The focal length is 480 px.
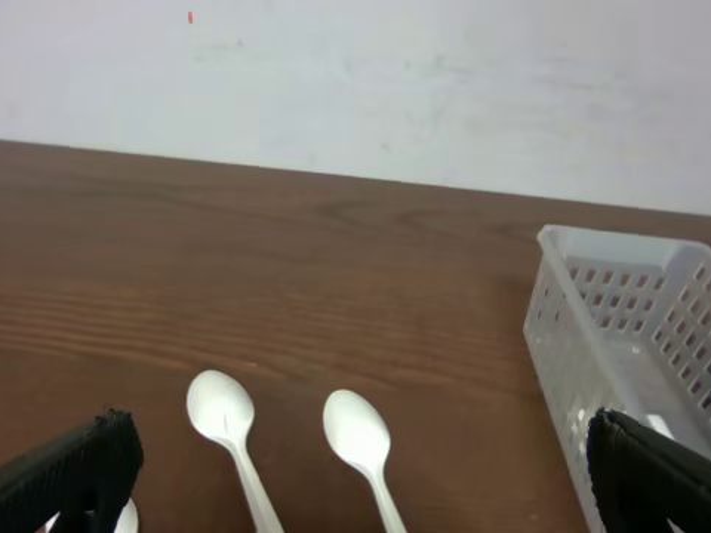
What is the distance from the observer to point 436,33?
1.676 feet

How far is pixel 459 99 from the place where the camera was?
21.65 inches

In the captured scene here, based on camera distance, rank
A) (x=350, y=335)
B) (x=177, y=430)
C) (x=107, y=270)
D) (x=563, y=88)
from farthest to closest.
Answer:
(x=563, y=88) > (x=107, y=270) > (x=350, y=335) > (x=177, y=430)

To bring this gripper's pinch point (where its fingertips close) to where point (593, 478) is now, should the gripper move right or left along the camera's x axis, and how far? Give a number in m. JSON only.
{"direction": "right", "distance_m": 0.048}

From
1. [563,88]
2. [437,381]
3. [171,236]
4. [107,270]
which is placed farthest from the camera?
[563,88]

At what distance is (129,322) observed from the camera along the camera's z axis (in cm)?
35.6

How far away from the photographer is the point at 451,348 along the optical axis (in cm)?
36.7

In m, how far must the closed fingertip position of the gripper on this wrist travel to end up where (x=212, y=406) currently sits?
0.22

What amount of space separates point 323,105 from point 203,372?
0.36 metres

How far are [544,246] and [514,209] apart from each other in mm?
261

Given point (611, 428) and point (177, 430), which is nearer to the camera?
point (611, 428)

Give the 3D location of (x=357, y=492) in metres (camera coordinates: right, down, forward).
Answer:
(0.001, 0.124, 0.262)

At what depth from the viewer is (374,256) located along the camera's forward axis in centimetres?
46.6

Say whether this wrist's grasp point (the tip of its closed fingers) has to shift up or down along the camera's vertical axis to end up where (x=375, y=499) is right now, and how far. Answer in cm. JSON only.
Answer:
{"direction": "down", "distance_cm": 9.3}

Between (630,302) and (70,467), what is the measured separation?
0.40m

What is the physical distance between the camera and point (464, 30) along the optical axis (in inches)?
20.03

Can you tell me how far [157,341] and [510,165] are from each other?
45.2 cm

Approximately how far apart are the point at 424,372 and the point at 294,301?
0.12m

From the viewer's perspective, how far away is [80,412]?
11.24 inches

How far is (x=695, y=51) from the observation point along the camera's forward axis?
51.0 cm

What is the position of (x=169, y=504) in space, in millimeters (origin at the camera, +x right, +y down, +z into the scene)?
(-96, 122, 246)

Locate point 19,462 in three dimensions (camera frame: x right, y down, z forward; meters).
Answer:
(-0.049, 0.028, 0.069)

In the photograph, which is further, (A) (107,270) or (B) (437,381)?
(A) (107,270)

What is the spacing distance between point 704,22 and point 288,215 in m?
0.48

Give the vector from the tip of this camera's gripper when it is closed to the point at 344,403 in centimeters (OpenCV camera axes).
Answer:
(-0.7, 5.3, 21.1)

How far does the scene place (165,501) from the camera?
247mm
